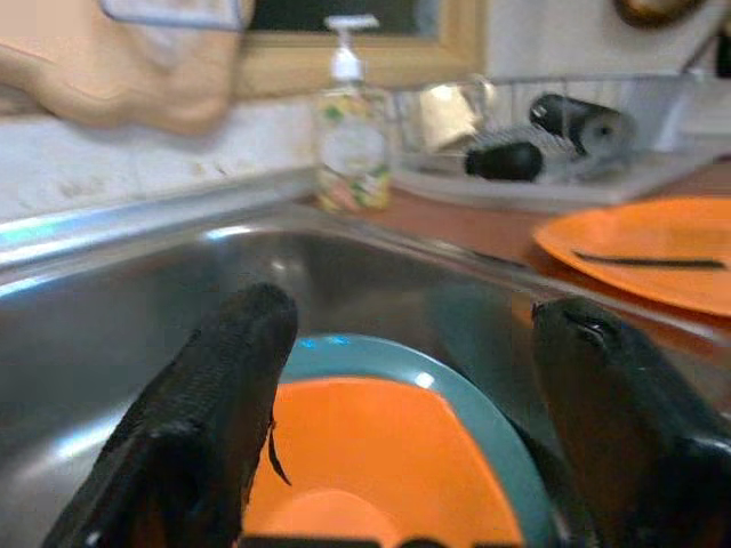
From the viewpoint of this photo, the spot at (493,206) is 46.8 cm away.
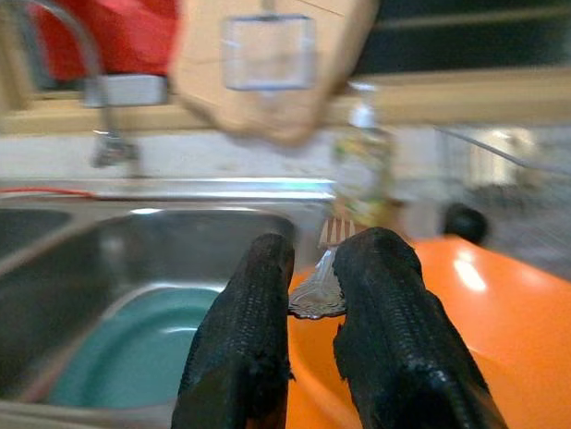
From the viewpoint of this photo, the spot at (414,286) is 7.0 cm away.
